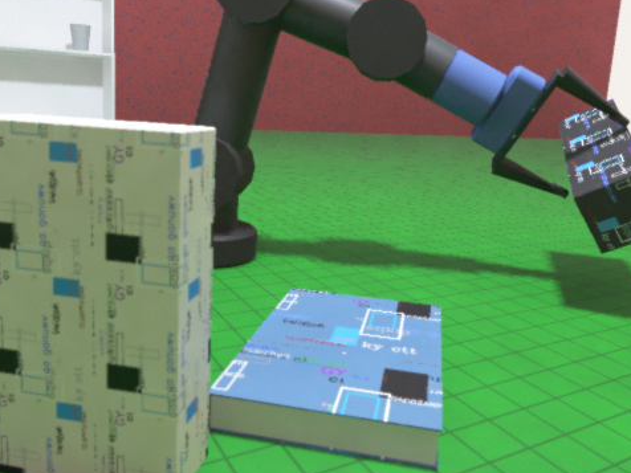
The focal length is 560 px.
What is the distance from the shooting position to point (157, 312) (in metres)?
0.238

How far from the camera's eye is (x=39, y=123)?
9.06 inches

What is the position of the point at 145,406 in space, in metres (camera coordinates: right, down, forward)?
(-0.074, 0.073, 0.250)

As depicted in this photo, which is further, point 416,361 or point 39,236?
point 416,361

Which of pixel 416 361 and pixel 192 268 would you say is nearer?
pixel 192 268

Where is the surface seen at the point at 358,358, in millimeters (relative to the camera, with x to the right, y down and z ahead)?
(27, 77, 360)

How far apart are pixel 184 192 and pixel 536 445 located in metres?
0.237

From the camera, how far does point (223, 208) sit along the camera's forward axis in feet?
1.998

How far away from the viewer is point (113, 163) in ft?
0.746

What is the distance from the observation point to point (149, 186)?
22.7 centimetres

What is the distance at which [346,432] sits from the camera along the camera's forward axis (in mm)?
300

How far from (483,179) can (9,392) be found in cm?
141.2

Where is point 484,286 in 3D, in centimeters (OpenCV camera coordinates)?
(17.7, 5.3, 59.1)

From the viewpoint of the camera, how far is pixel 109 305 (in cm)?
24.2

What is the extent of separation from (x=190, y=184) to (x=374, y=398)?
160 mm

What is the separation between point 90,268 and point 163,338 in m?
0.043

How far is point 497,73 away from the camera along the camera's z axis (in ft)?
1.856

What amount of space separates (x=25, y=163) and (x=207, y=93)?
367 mm

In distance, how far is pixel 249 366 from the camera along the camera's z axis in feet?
1.123

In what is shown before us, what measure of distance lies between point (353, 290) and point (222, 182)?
0.574ft

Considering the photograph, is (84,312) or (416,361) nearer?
(84,312)
